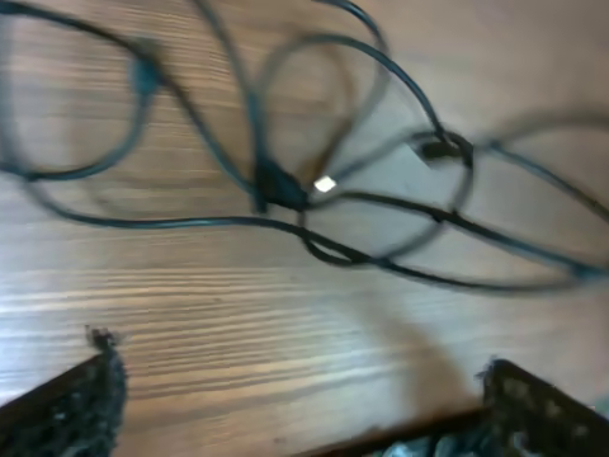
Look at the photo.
Which one's nearer, the spot at (478,227) or the spot at (242,187)?
=> spot at (242,187)
What's the distance between the spot at (432,99) and the spot at (314,378)? (in inches) Round it.
=> 11
Compared with the spot at (170,293), is the spot at (24,433) farther from the camera? Reply YES or NO.
=> NO
Distance of the spot at (36,291) from the lens? (in inches) Round it.
=> 11
What's the camera's distance to the spot at (314,378)? (in inches) Round it.
=> 16
